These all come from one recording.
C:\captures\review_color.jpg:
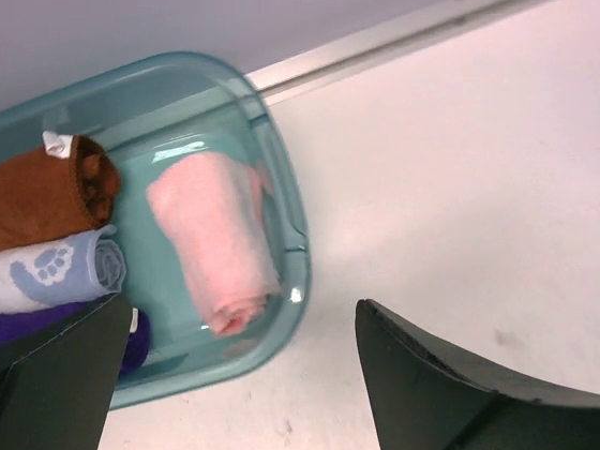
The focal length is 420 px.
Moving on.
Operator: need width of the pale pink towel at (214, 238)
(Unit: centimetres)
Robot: ~7.2 centimetres
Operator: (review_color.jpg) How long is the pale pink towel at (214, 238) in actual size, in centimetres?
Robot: ~13.4 centimetres
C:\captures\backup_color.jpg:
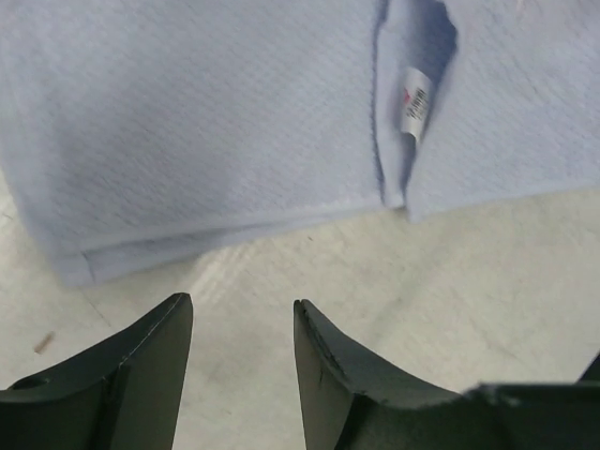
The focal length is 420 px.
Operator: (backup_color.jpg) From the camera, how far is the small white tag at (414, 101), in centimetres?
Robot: ~22.0 centimetres
